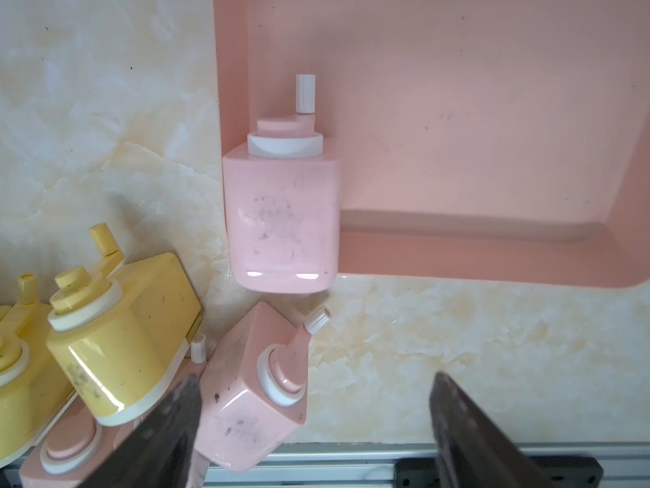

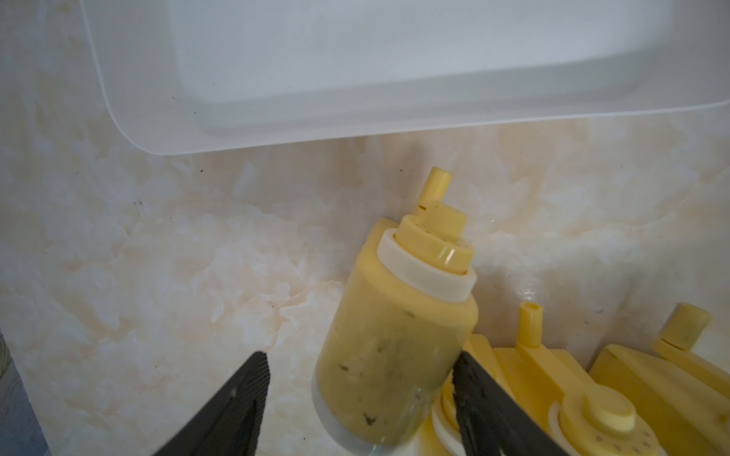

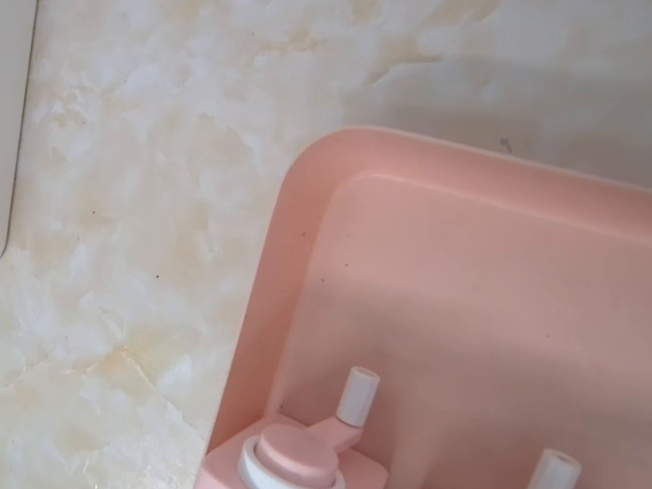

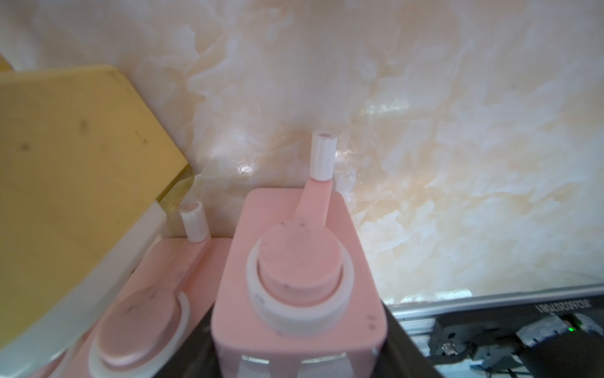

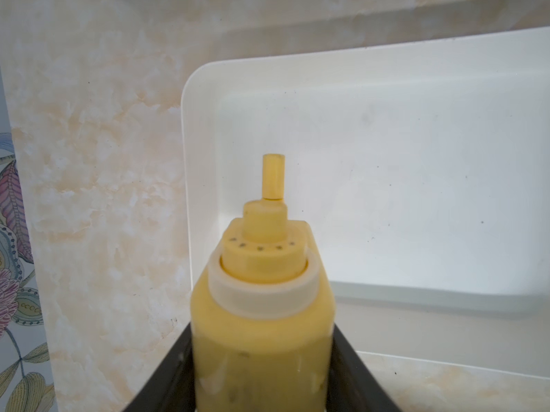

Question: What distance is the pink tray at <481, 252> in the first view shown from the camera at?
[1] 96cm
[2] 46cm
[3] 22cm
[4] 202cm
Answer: 3

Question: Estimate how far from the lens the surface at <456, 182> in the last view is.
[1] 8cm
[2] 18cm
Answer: 2

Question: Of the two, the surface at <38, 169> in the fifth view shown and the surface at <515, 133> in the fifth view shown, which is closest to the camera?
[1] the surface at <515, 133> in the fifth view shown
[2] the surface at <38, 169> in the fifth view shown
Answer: 1

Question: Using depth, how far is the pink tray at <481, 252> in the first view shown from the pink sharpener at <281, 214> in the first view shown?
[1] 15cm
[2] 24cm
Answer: 1

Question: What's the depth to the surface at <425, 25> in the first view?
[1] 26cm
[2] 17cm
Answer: 2

